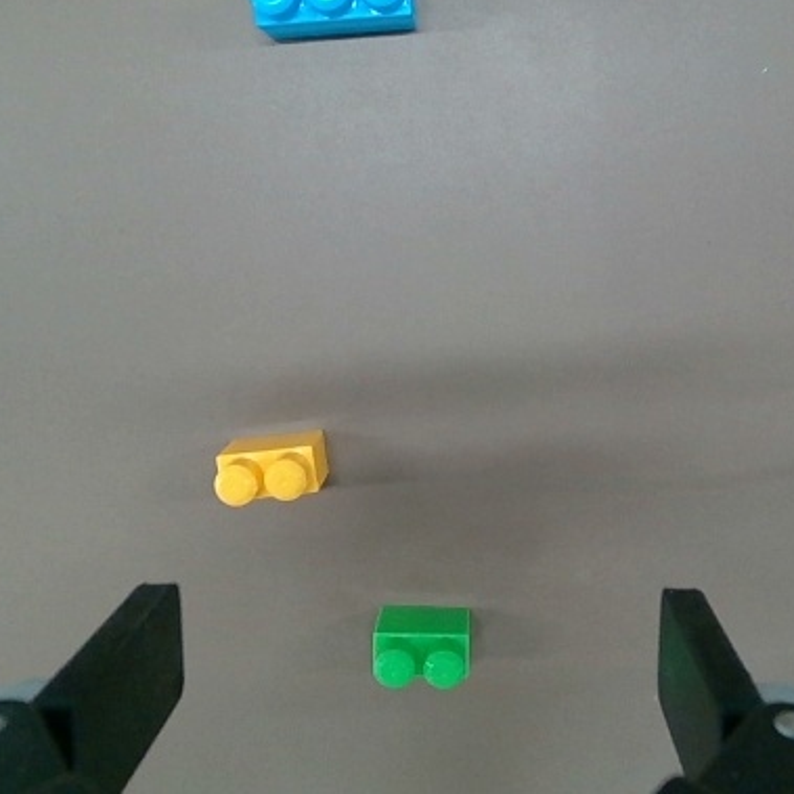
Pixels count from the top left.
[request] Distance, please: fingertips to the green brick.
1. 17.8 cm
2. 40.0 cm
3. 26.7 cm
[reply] 2
